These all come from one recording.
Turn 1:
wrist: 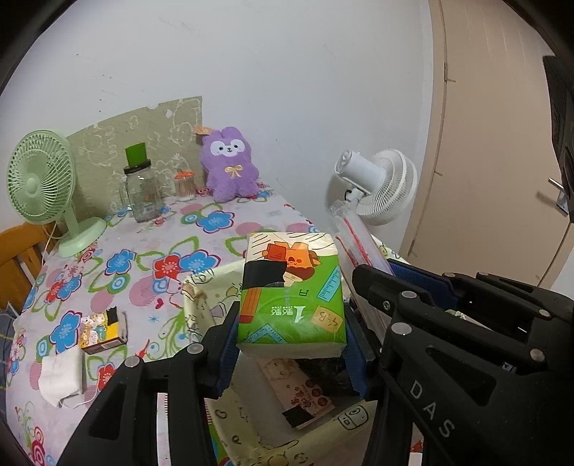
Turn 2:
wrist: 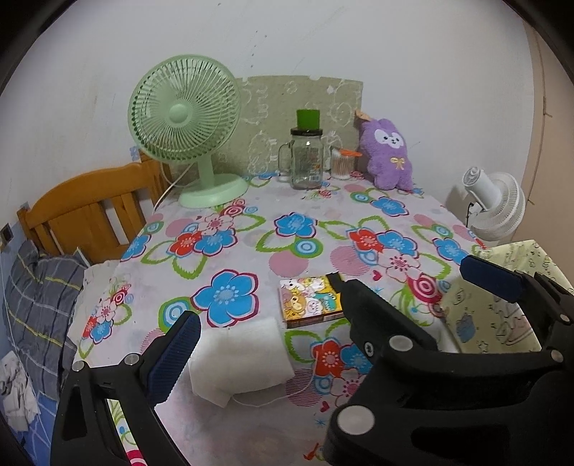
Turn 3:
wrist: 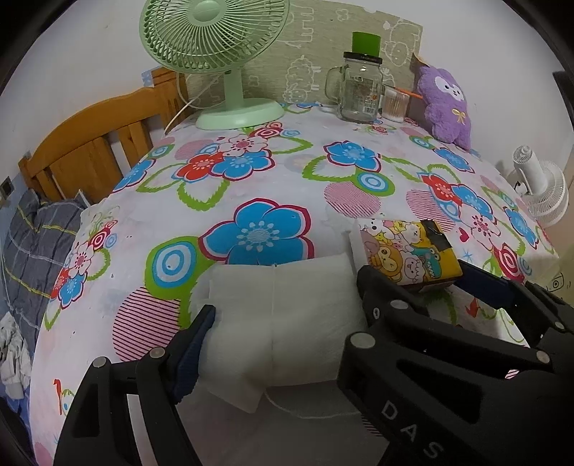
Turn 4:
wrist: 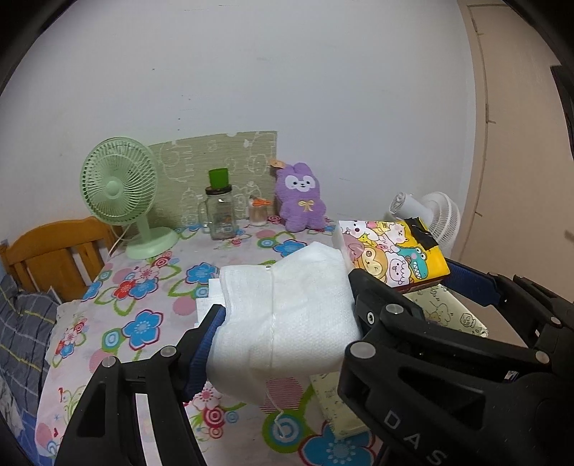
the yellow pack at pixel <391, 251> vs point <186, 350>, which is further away Farther: the yellow pack at pixel <391, 251>
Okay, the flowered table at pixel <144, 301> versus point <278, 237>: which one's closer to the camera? Going with the flowered table at pixel <144, 301>.
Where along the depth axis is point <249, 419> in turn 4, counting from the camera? Maybe 7.6 inches.
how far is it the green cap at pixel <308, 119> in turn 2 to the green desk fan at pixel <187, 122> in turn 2 About 9.8 inches apart.
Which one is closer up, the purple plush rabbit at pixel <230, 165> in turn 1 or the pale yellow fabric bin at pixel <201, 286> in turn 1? That's the pale yellow fabric bin.
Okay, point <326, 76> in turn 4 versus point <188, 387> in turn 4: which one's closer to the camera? Looks like point <188, 387> in turn 4.
